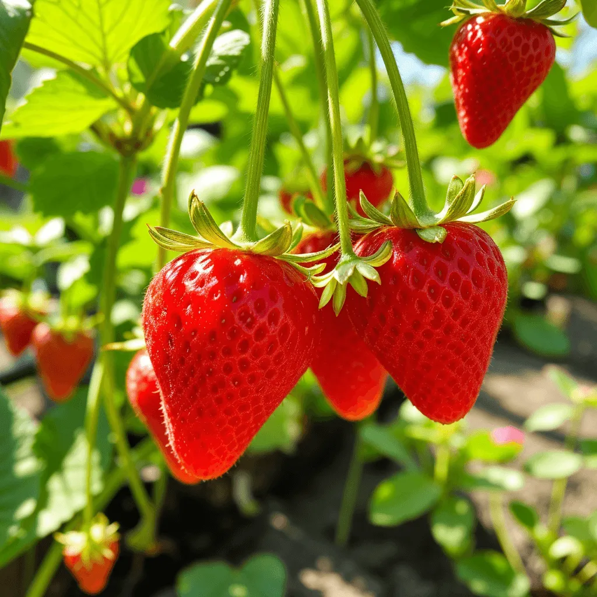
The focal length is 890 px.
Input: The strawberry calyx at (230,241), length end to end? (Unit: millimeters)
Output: 38 millimeters.
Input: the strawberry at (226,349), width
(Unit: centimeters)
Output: Close to 3.4 centimeters.
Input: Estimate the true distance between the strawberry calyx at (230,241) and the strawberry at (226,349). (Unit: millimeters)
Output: roughly 22 millimeters
